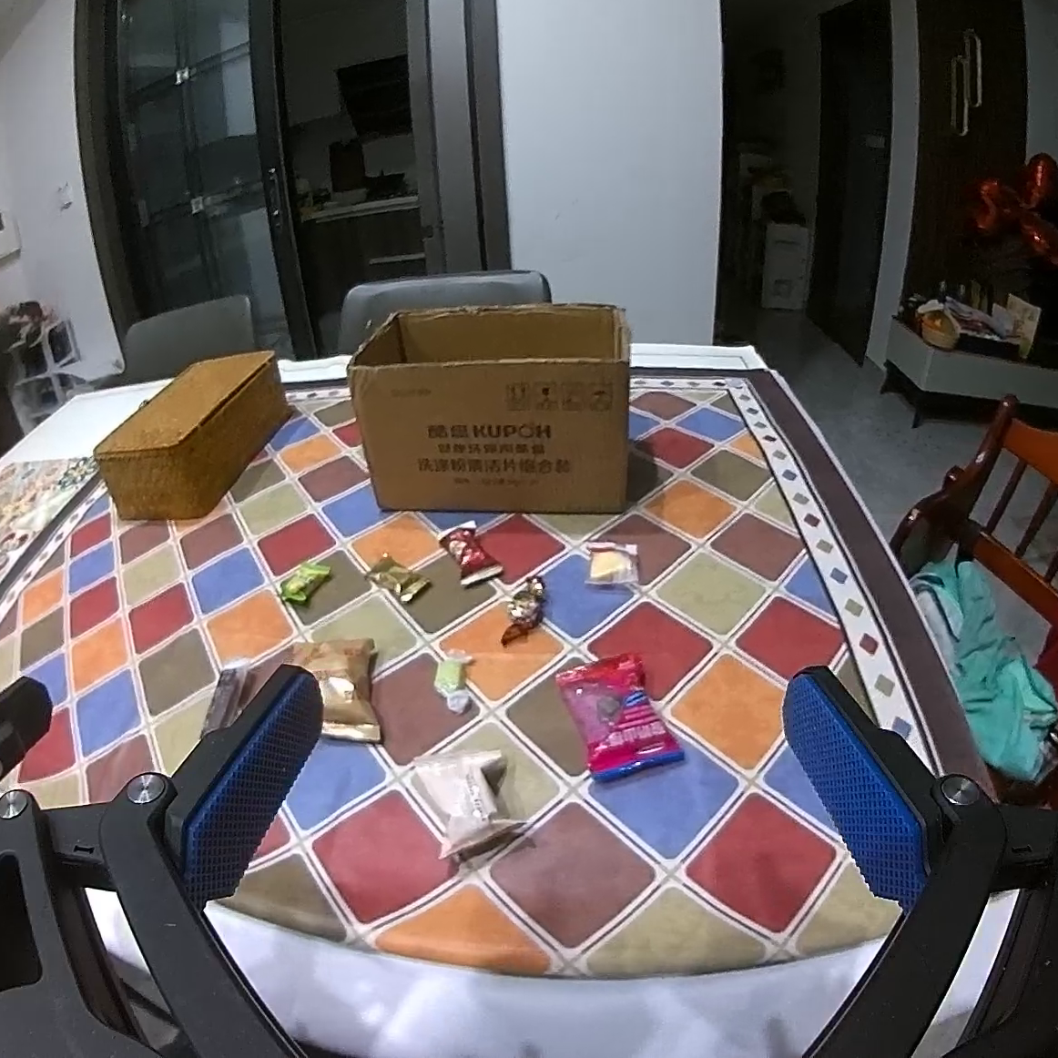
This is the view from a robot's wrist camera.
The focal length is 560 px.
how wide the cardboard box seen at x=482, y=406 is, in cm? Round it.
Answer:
About 23 centimetres
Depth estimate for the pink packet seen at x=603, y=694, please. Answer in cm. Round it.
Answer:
About 33 centimetres
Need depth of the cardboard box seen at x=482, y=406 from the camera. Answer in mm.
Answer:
About 446 millimetres
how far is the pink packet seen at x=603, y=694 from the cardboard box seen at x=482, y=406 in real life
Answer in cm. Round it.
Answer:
About 24 centimetres
